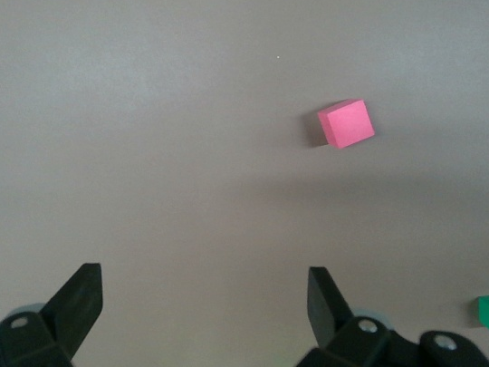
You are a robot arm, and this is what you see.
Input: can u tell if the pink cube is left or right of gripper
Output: right
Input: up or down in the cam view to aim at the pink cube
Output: up
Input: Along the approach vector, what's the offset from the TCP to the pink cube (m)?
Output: 0.383
